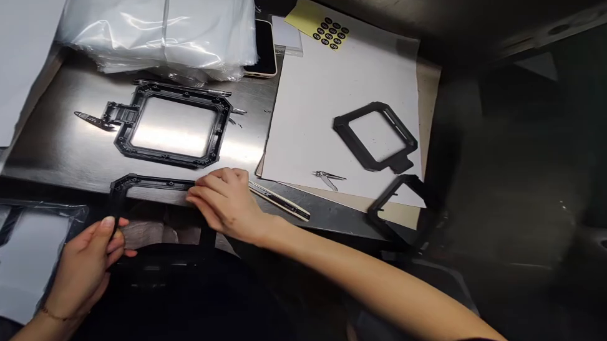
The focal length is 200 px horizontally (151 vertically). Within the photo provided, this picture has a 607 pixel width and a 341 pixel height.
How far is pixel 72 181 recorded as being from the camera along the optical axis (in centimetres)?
15.3

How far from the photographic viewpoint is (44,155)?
0.13 meters

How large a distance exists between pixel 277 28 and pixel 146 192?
447 millimetres

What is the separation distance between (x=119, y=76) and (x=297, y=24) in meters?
0.37

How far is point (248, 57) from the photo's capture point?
9.78 inches

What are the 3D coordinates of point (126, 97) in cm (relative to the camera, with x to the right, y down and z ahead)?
(-21.8, -12.6, 18.2)

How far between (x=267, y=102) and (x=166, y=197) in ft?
0.83

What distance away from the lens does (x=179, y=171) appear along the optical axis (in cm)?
23.4

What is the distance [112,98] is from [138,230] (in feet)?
1.48

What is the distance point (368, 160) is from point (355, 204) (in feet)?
0.34

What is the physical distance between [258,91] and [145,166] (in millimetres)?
245

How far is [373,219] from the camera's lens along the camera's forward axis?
1.433ft

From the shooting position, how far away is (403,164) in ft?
1.56

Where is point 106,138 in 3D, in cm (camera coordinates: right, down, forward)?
(-23.8, -4.8, 17.6)

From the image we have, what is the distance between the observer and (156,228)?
0.42 m

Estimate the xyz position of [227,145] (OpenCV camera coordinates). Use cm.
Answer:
(-10.2, -4.7, 28.3)

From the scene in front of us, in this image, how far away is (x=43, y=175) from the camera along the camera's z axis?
0.439ft

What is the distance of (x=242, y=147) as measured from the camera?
295 mm
